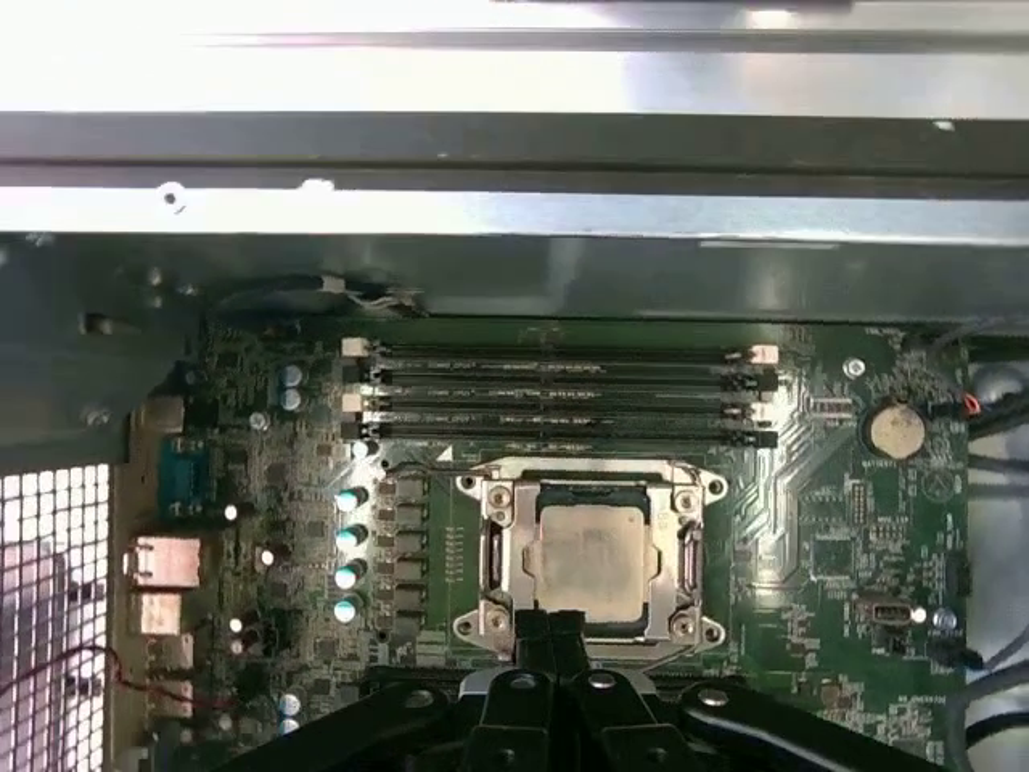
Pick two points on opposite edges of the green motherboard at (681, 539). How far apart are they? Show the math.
True size ≈ 28.2 cm
Edges: (206, 533), (965, 543)
Size in pixels = √((965 - 206)² + (543 - 533)²) = 759 px
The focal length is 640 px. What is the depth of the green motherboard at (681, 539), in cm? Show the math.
Depth = focal length × true size / size in pixels = 640 × 28.2 / 759 = 23.8 cm
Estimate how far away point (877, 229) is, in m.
0.10
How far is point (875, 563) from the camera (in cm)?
24.0
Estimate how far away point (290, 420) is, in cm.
24.7
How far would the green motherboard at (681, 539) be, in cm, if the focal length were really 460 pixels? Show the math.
Depth = focal length × true size / size in pixels = 460 × 28.2 / 759 = 17.1 cm
